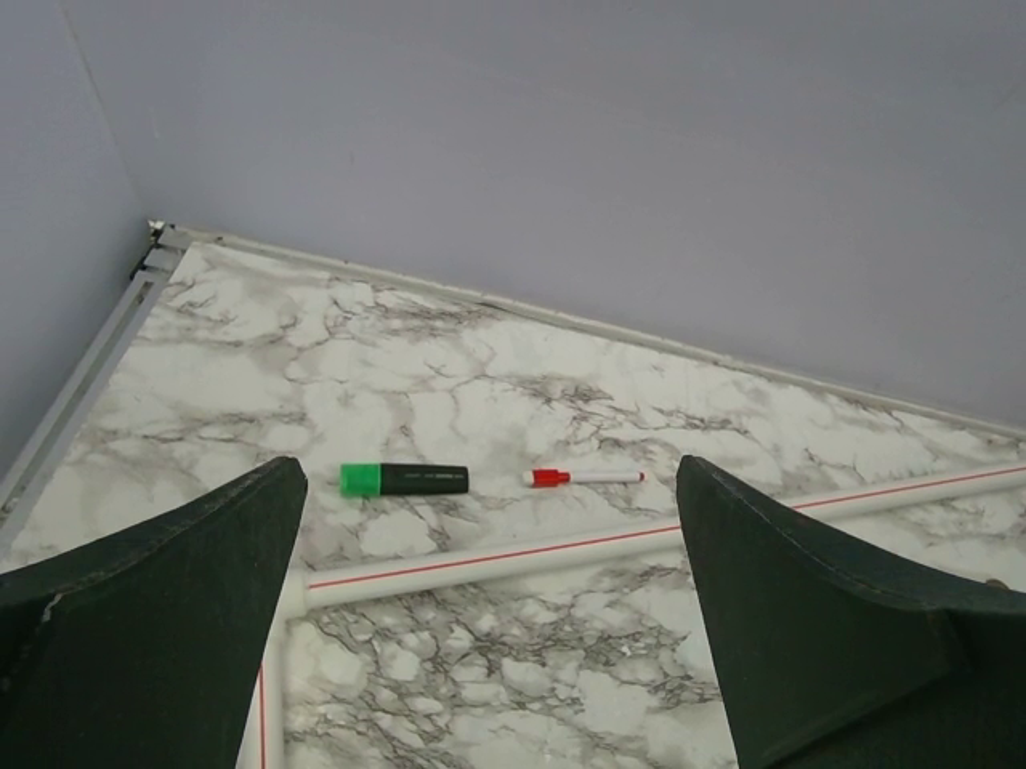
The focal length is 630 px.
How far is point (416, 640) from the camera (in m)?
0.461
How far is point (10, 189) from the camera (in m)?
0.447
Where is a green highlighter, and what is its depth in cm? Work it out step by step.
Location: (387, 479)
Opposite edges: (340, 479), (467, 479)
Span in the image = 467 − 340 = 127 px
Real span ≈ 10.2 cm
Distance = focal length × real span / span in the image = 630 × 10.2 / 127 = 50.6 cm
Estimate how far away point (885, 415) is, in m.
0.674
